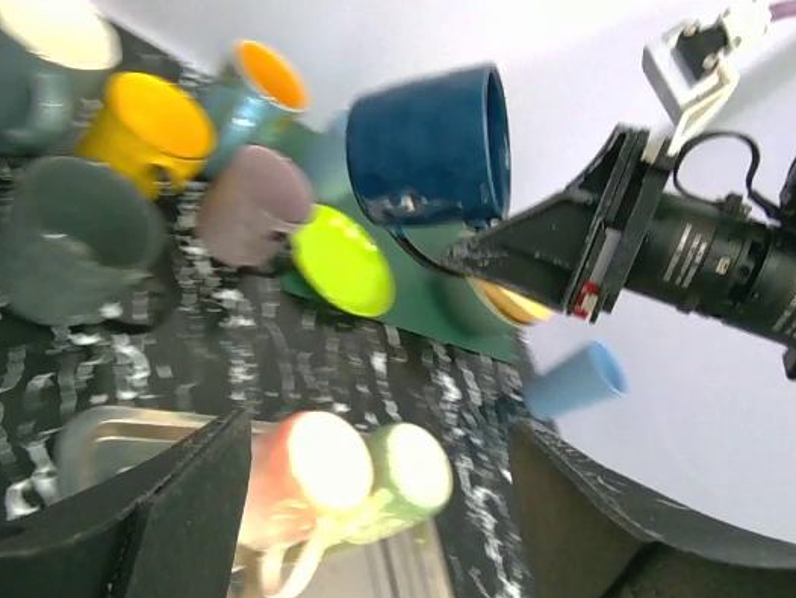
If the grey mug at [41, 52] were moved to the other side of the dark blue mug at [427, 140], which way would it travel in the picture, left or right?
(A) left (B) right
B
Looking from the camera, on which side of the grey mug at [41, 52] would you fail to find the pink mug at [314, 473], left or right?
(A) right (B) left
B
